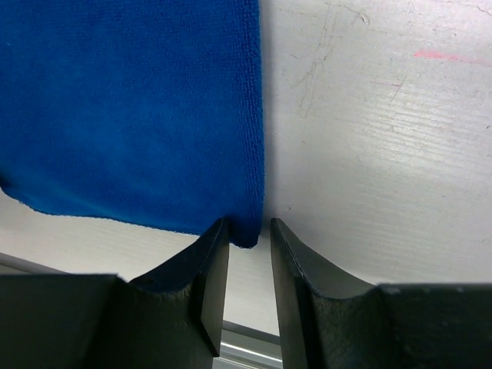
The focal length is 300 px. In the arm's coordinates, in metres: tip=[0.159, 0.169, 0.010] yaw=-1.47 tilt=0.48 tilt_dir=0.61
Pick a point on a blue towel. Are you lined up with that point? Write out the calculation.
Blue towel: pixel (131, 98)
Spot straight below the gripper: (250, 223)
Error right in the picture ≈ -0.056 m
Error up in the picture ≈ 0.059 m
Picture right, in the arm's axes = (cos(yaw), sin(yaw)) = (cos(-1.47), sin(-1.47)) = (0.101, -0.995)
Picture up, in the arm's axes = (-sin(yaw), cos(yaw)) = (0.995, 0.101)
Move = error right × picture right + error up × picture up = -0.056 × (0.101, -0.995) + 0.059 × (0.995, 0.101) = (0.053, 0.062) m
Goal = tip + move = (0.159, 0.169) + (0.053, 0.062) = (0.212, 0.231) m
Distance to move = √(0.053² + 0.062²) = 0.082 m
Lined up (within 0.02 m)? 0.082 ≥ 0.02, so no
